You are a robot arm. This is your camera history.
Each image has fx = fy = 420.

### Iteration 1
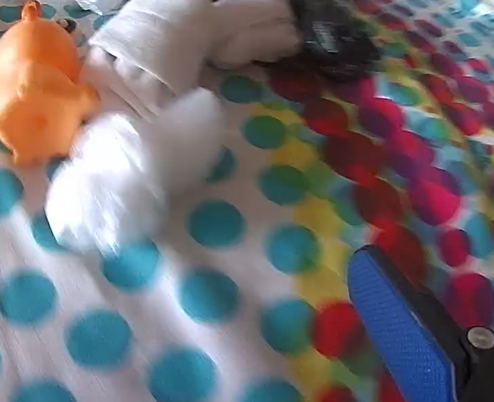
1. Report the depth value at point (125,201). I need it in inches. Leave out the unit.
5.8
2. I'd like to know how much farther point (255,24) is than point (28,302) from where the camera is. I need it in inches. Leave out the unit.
3.0
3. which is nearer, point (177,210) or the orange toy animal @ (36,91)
orange toy animal @ (36,91)

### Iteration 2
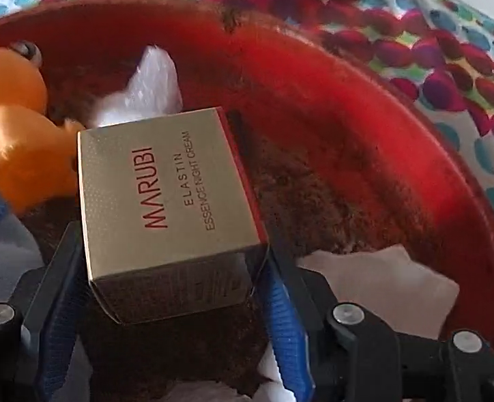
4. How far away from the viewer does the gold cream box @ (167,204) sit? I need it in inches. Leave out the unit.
4.1
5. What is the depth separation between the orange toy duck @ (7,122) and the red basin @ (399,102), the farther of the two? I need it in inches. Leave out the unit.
1.9
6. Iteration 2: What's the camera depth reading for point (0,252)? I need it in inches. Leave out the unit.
4.7
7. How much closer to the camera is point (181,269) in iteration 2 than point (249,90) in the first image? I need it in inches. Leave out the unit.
5.6
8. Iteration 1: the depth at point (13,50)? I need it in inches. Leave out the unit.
6.5
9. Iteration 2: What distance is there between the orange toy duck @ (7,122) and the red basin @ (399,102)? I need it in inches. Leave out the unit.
6.7
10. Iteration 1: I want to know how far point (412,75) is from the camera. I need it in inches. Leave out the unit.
10.7
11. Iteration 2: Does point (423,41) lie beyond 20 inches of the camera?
No
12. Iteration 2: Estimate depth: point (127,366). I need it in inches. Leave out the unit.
6.0
